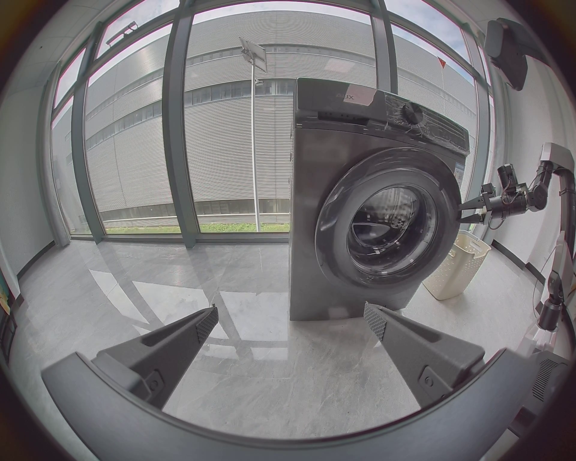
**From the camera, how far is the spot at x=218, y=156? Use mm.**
998 millimetres

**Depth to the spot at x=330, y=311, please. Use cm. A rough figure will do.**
59 centimetres

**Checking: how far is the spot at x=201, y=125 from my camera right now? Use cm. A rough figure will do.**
89 centimetres

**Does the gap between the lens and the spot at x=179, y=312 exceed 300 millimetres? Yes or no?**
yes

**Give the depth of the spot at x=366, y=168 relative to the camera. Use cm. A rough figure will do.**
34 centimetres

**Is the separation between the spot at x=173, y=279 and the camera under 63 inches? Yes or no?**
yes

